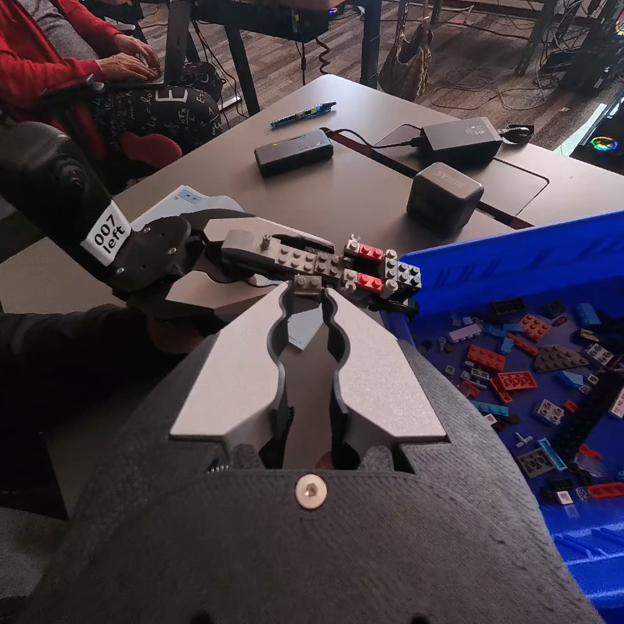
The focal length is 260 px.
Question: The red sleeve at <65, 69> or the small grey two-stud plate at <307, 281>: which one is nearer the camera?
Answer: The small grey two-stud plate

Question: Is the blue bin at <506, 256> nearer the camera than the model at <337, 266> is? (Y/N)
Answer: N

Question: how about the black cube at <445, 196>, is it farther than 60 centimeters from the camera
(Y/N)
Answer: N

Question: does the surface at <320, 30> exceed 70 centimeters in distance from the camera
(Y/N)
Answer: Y

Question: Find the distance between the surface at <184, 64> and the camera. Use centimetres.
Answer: 102.5 centimeters

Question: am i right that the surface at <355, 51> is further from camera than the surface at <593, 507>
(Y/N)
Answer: Y

